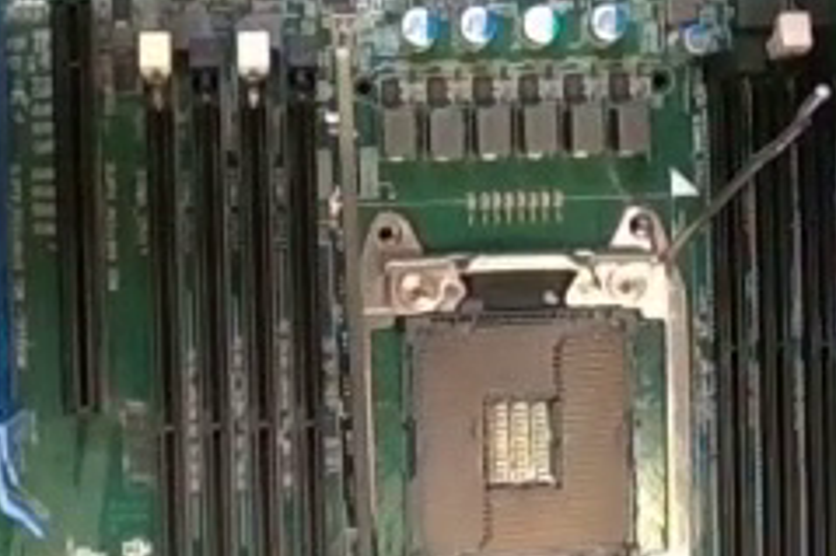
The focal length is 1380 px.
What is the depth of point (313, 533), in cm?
30.2
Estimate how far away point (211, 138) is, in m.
0.300
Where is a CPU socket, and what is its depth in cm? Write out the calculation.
Position in the image: (512, 435)
Edge pixels: (405, 487), (692, 479)
Apparent size = sqrt((692 - 405)**2 + (487 - 479)**2) = 287 px
Real size ~ 6.5 cm
Depth = focal length * real size / apparent size = 1380 * 6.5 / 287 = 31.3 cm
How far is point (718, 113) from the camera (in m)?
0.303
